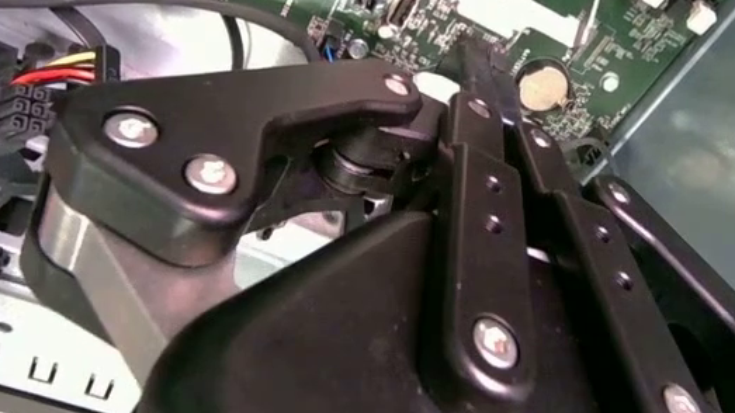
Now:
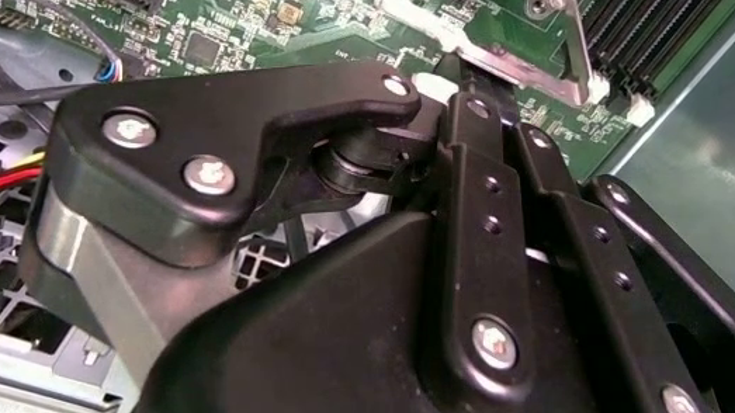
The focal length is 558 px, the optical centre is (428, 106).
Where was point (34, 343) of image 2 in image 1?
hidden
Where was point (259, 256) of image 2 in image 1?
hidden
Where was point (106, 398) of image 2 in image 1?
hidden
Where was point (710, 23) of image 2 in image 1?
out of view
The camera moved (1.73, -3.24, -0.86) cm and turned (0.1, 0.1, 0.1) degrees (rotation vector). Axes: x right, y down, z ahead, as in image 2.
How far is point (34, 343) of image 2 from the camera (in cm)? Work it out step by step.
In image 1: hidden, so can't triangulate
Estimated depth ≈ 18.0 cm
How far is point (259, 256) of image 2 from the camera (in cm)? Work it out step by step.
In image 1: hidden, so can't triangulate
Estimated depth ≈ 24.5 cm
